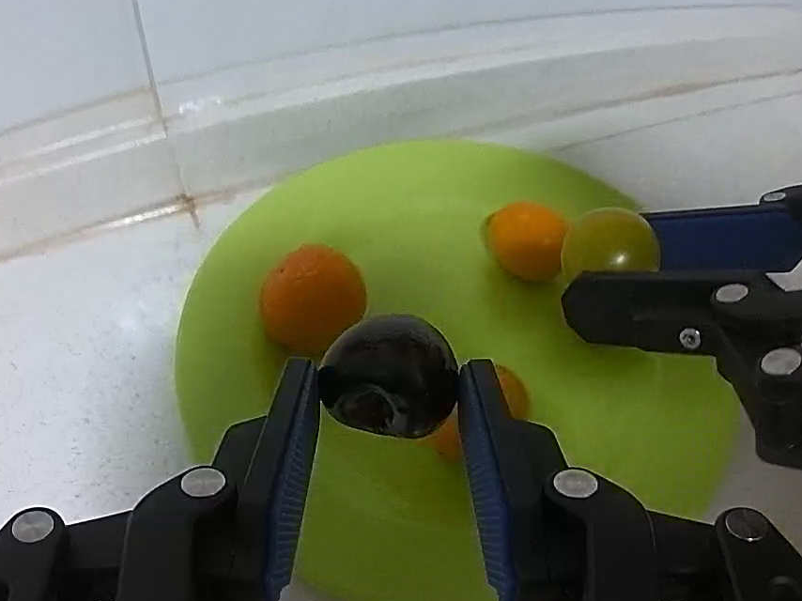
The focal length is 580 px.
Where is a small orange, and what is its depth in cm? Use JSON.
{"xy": [313, 293], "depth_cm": 19.7}
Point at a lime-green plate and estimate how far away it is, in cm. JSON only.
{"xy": [386, 538], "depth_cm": 15.8}
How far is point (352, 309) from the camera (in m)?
0.204
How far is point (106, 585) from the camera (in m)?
0.061
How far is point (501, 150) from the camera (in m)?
0.282
